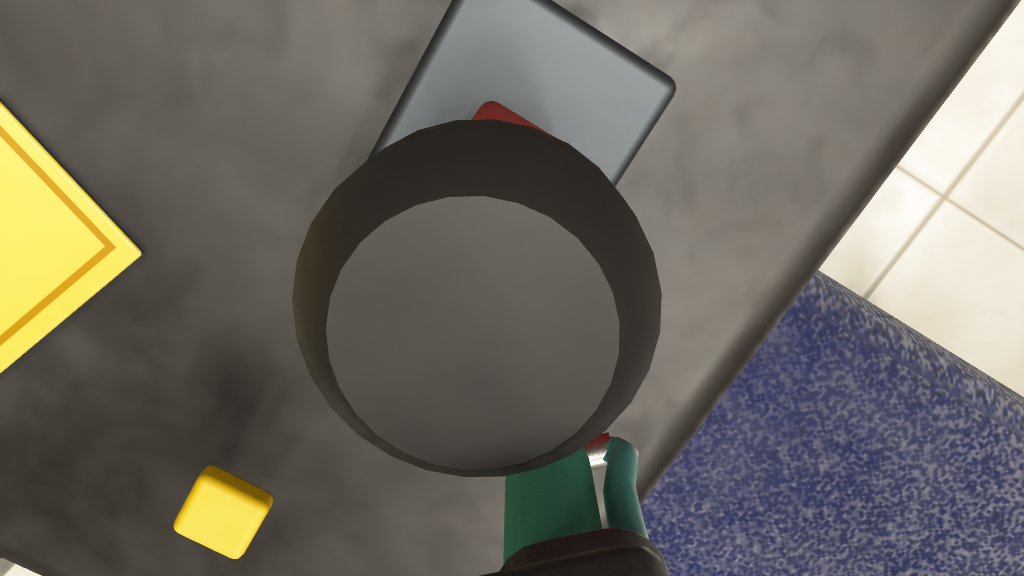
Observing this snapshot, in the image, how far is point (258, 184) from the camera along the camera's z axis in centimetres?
24.6

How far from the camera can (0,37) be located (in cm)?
23.2

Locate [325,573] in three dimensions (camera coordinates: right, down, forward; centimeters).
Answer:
(-7.3, 11.2, 29.2)

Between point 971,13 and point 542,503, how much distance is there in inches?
8.14

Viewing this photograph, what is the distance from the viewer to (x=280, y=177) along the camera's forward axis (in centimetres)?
24.5

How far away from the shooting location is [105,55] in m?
0.234

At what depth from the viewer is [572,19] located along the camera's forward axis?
0.213m

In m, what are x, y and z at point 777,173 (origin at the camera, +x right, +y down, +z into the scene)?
(0.087, -0.037, 0.243)

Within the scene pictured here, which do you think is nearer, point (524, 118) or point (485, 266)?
point (485, 266)

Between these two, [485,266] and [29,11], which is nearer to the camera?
[485,266]

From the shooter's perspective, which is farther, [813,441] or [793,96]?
[813,441]

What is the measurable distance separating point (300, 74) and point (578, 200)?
0.181 m

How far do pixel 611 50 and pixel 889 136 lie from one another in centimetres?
9.8

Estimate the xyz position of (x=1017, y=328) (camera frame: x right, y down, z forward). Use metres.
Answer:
(0.722, 0.058, 1.064)

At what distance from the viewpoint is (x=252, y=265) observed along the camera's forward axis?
25.4 centimetres

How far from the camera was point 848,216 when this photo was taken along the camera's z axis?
25.1 centimetres

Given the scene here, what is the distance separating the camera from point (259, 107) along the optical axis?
238 millimetres

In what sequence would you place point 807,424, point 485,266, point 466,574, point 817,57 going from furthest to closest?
point 807,424
point 466,574
point 817,57
point 485,266

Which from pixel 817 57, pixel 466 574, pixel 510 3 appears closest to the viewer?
pixel 510 3

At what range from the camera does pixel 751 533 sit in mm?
530

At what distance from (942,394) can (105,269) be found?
0.500 metres

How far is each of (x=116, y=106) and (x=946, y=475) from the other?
21.31 inches
